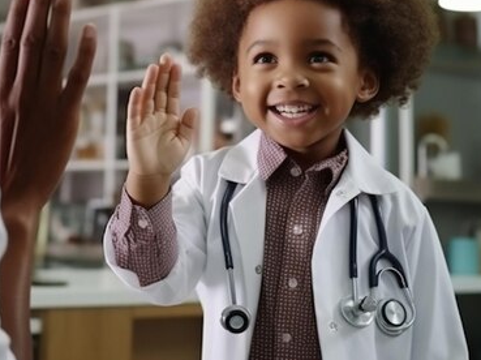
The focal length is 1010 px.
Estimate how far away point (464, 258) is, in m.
3.04
